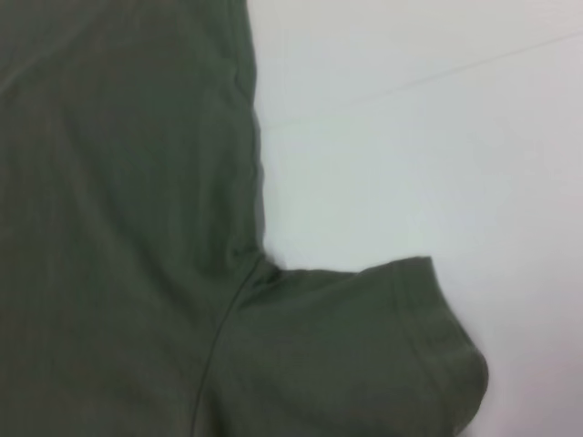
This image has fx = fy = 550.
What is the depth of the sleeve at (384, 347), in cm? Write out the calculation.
True size ~ 12.9 cm
Endpoints: (217, 347), (475, 347)
Apparent size = 475 - 217 = 258 px
Depth = focal length * true size / apparent size = 550 * 12.9 / 258 = 27.5 cm
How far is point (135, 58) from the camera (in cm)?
42.8
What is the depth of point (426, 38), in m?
0.35
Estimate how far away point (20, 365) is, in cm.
32.2
